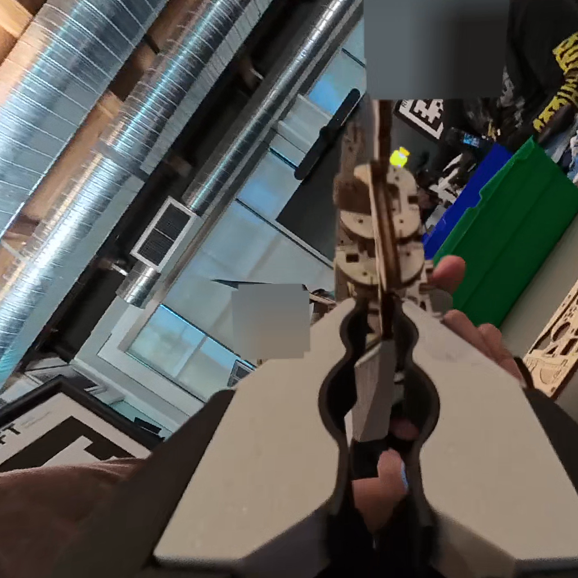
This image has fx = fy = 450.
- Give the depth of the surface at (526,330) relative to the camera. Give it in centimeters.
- 42.2 centimeters
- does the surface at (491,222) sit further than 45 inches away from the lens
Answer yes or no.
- no
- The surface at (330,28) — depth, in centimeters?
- 489.3 centimeters
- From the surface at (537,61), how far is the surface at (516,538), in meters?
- 1.307 meters
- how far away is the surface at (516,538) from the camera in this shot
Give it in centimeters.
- 5.6 centimeters
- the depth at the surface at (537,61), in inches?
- 42.2 inches
